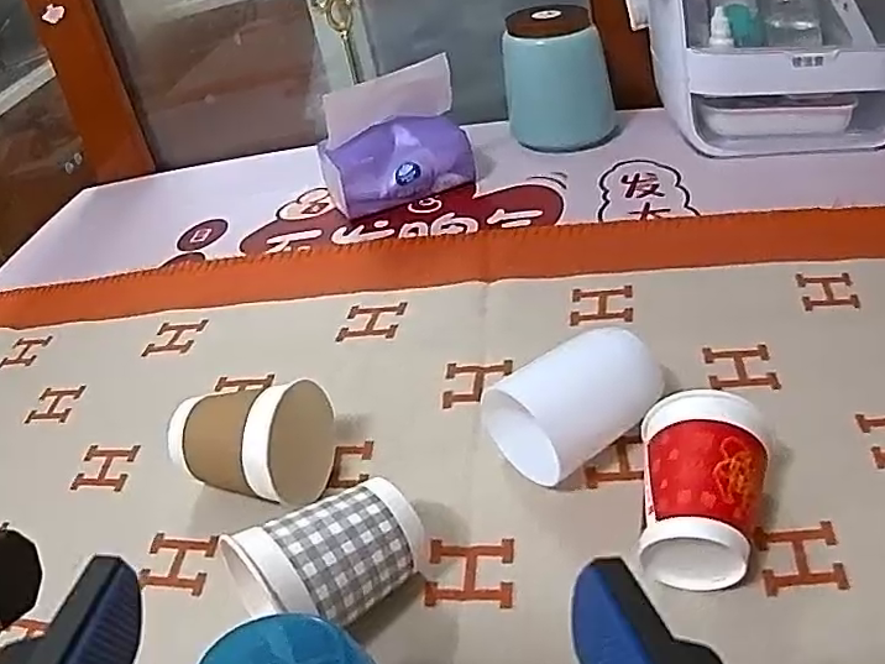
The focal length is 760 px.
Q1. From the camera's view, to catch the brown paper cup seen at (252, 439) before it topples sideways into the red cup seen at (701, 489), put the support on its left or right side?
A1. Right.

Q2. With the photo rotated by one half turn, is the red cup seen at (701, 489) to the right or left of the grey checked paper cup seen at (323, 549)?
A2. Left.

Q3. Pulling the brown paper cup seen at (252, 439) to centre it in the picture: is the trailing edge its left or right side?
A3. Left.

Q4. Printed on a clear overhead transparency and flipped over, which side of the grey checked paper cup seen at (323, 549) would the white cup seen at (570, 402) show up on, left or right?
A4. Left.

